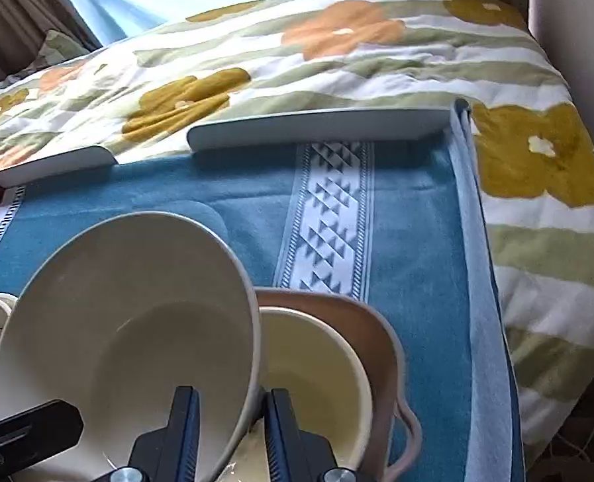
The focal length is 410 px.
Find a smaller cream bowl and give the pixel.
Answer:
[313, 369]

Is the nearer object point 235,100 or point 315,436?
point 315,436

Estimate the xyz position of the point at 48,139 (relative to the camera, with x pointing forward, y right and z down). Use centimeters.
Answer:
(90.2, -63.4, -29.2)

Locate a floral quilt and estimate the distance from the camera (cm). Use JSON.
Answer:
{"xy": [293, 46], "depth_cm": 83.0}

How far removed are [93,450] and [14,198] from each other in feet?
1.531

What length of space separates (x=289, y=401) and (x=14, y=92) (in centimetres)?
151.6

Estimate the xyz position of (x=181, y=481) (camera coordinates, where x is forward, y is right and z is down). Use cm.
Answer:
(6.7, -2.1, 4.7)

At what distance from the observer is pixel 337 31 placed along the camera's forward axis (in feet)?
2.735

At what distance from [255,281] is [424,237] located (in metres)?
0.125

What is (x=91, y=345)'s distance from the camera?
14.7cm

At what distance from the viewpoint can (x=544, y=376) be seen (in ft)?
1.287

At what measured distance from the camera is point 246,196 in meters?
0.342

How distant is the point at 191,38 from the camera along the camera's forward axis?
0.978m

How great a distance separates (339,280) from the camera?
27.3 cm

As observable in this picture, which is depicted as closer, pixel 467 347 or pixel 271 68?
pixel 467 347

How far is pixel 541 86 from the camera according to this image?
605 mm

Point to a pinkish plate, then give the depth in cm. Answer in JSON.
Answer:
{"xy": [379, 349], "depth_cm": 18.1}

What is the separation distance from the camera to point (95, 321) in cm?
14.8

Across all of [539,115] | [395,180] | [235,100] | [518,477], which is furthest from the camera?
[235,100]

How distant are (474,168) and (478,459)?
175 mm
